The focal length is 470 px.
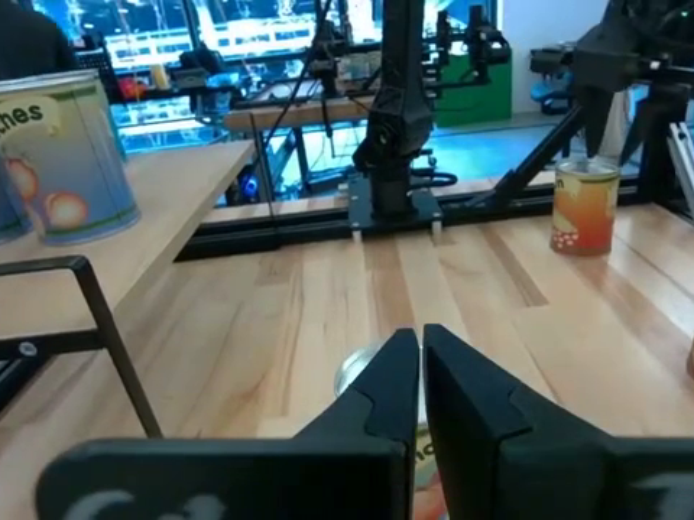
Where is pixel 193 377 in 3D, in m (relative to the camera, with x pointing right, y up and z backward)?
(-0.133, -0.102, -0.413)

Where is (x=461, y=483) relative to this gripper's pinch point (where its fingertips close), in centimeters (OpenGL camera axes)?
(0.2, -1.6, 3.4)

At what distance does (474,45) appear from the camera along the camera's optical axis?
5.857 feet

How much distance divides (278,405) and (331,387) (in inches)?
1.74

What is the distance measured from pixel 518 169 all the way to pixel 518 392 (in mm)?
601

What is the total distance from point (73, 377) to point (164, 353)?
7.9 centimetres

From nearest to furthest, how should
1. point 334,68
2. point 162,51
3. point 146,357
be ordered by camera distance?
point 146,357, point 334,68, point 162,51

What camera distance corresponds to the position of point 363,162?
614 millimetres

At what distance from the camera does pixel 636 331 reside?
0.392m

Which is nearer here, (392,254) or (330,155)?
(392,254)

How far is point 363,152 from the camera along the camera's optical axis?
0.608m

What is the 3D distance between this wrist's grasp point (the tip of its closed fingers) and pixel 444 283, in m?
0.406

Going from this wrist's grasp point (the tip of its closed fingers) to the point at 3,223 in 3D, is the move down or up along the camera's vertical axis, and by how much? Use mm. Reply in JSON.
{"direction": "up", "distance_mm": 46}

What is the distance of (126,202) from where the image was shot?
0.332 meters

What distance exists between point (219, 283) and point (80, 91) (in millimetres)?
299

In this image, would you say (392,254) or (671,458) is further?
(392,254)

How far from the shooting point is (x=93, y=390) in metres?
0.414

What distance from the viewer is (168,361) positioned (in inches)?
17.31

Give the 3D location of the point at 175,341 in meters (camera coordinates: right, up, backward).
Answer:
(-0.168, -0.080, -0.468)

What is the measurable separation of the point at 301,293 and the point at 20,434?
271mm

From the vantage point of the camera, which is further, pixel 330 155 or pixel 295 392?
pixel 330 155

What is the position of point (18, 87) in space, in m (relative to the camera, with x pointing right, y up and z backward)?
(-0.193, 0.102, -0.285)

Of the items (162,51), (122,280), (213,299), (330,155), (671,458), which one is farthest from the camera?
(162,51)

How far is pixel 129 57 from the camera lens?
141.83 inches

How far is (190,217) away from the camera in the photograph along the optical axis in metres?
0.343

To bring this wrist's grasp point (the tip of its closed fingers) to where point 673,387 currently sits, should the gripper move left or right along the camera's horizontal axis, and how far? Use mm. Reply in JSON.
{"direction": "right", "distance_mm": 225}

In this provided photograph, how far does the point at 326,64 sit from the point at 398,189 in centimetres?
127.0
